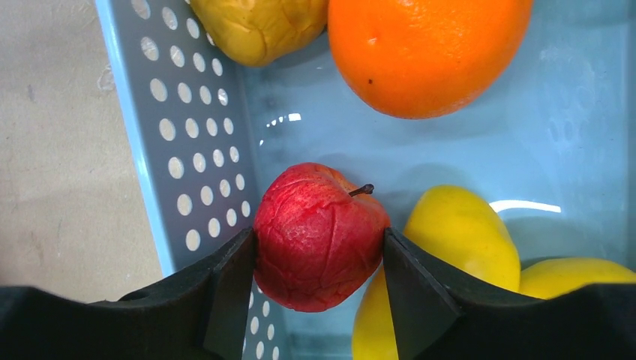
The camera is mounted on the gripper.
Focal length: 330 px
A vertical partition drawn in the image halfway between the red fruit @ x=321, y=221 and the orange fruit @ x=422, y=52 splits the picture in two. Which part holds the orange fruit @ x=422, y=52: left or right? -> right
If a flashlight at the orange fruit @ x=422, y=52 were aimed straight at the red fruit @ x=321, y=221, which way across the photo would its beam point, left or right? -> left
